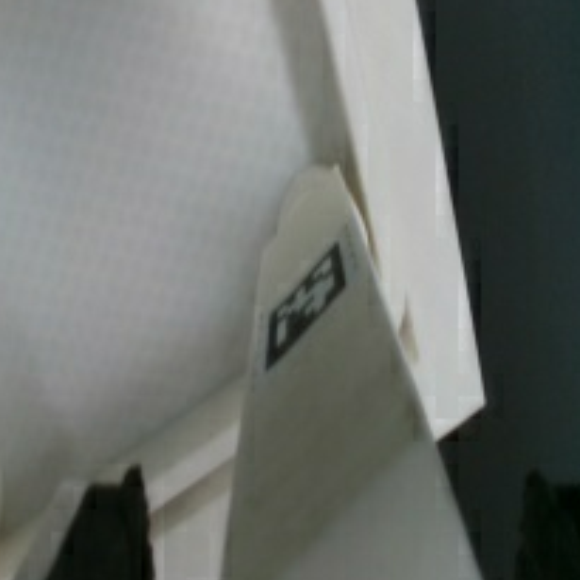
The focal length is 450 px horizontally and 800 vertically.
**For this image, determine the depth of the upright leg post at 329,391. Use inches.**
3

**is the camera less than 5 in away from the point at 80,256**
nope

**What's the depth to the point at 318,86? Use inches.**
7

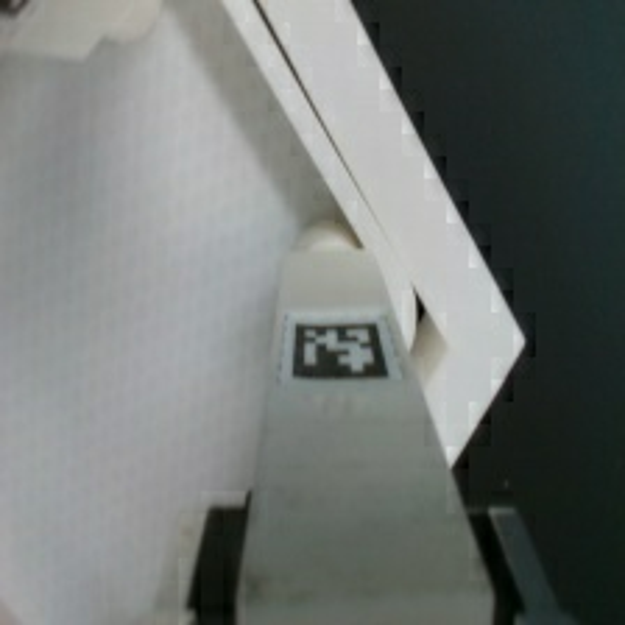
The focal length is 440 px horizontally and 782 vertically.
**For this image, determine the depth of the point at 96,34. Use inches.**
5

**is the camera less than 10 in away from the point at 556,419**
yep

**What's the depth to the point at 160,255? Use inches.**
7

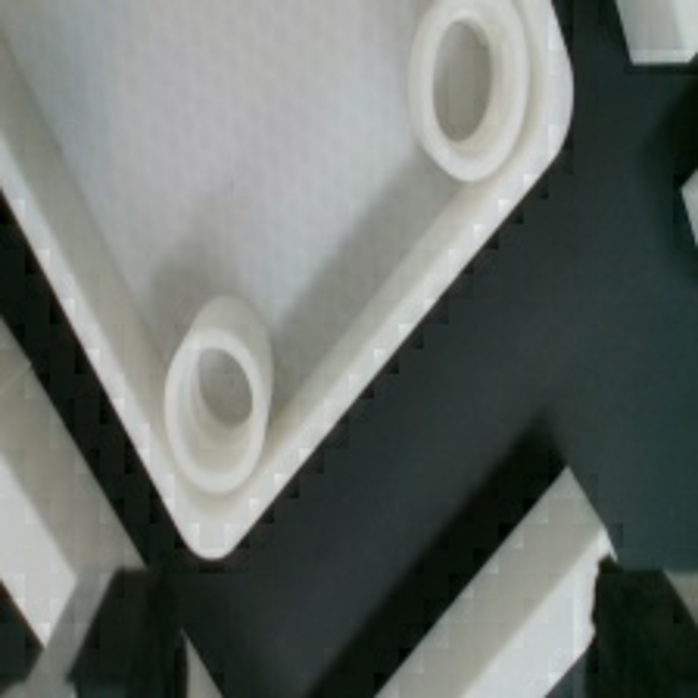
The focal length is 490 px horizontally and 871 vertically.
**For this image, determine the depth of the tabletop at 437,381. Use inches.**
8

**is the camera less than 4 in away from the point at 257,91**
nope

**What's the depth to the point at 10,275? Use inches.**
7

